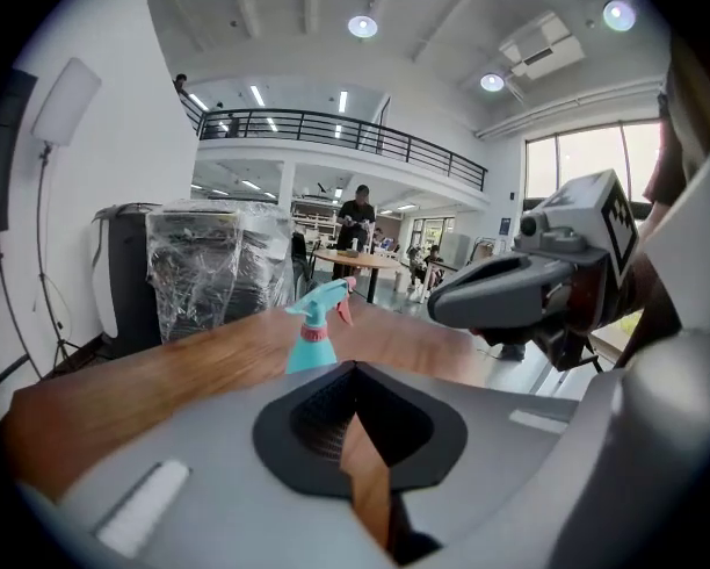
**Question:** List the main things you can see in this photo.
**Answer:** There is a spray bottle, a wooden table, gripper parts, a plastic-wrapped stack, a light on a stand, a round table, people and a balcony.

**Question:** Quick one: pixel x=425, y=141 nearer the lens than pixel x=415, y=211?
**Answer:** yes

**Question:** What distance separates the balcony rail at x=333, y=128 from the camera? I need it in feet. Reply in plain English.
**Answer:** The camera is 9.9 ft from the balcony rail at x=333, y=128.

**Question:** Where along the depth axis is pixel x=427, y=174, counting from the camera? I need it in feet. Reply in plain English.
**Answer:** Close to 11.0 ft.

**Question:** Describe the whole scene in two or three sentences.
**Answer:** A gripper's fingers are seen up close over a wooden table in a bright, high-ceilinged workspace, with another gripper-like device on the right. People are in the background, one of them standing at a round table, and a balcony with a black railing runs above. Large windows let in daylight on the right.

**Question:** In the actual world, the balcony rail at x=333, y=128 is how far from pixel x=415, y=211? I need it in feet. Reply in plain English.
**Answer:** roughly 11.4 ft

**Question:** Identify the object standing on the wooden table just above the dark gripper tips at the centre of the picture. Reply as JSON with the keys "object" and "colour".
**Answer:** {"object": "spray bottle", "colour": "turquoise with a pinkish-red trigger and collar"}

